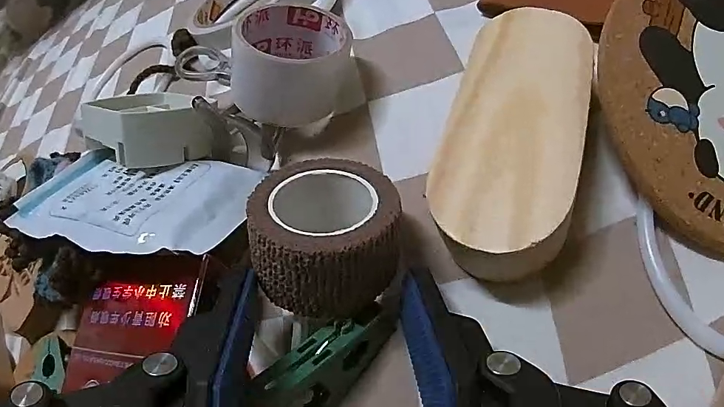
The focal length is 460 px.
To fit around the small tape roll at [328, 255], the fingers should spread 36 mm.
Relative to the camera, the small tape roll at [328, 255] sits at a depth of 99 mm.
